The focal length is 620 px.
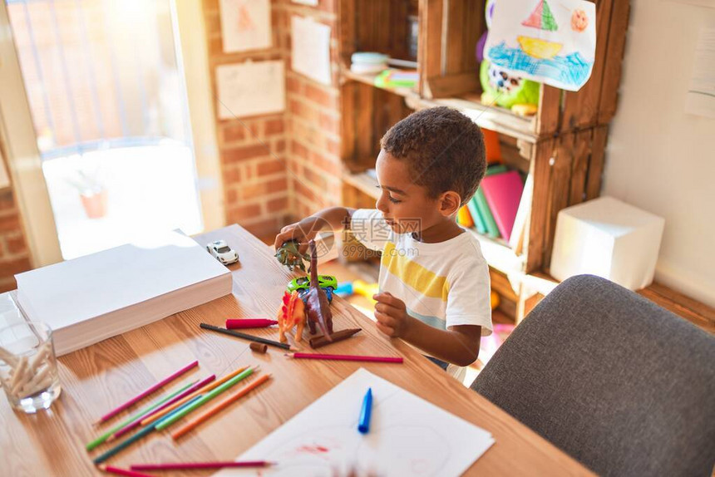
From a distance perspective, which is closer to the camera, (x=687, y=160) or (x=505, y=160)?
(x=687, y=160)

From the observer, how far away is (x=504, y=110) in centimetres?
177

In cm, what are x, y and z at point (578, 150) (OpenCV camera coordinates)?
(60, -24, 169)

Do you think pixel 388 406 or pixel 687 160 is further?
pixel 687 160

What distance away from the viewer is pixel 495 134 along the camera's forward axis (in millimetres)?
1998

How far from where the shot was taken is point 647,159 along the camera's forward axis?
166 cm

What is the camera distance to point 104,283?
41.5 inches

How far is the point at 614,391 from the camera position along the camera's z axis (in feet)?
2.81

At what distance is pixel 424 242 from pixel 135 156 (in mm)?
1780

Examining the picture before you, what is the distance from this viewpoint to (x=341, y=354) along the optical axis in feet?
3.05

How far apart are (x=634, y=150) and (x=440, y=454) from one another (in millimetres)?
1250

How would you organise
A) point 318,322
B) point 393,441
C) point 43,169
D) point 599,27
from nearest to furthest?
1. point 393,441
2. point 318,322
3. point 599,27
4. point 43,169

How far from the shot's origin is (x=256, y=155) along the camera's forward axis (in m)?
2.71

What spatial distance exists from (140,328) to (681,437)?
80 cm

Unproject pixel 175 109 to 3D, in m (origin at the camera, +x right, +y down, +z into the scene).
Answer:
(-0.74, -0.53, 2.53)

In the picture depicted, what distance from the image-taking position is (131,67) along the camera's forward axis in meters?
2.44

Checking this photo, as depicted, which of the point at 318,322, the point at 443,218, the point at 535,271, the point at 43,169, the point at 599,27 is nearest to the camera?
the point at 318,322

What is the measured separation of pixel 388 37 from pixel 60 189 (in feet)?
4.64

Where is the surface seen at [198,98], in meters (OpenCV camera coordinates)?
(-0.64, -0.57, 2.51)

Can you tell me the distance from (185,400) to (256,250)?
0.44 metres

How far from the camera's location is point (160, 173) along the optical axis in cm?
263

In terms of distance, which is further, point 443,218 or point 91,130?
point 91,130

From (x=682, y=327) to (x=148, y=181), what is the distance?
2.26 m
